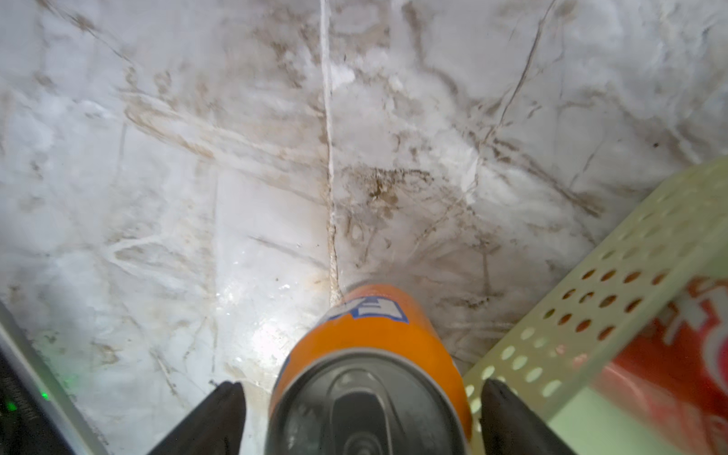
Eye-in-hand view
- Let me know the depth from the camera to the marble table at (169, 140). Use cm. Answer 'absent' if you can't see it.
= 21.6
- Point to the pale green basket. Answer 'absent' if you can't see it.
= (618, 254)
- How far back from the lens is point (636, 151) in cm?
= 19.1
